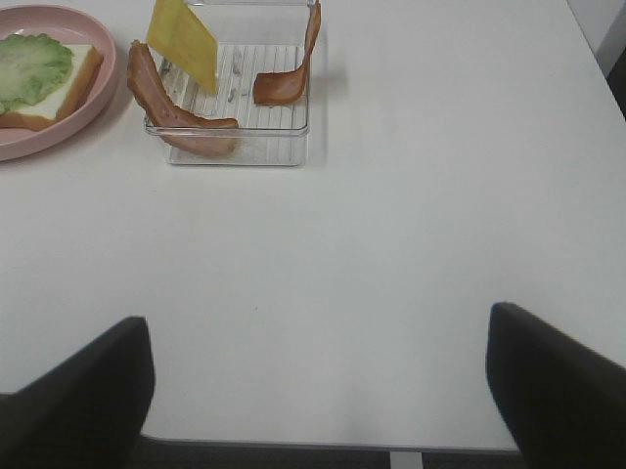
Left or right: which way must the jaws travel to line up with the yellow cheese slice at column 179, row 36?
left
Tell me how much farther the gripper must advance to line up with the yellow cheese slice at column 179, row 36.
approx. 385 mm
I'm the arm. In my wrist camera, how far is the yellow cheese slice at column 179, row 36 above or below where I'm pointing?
65 mm up
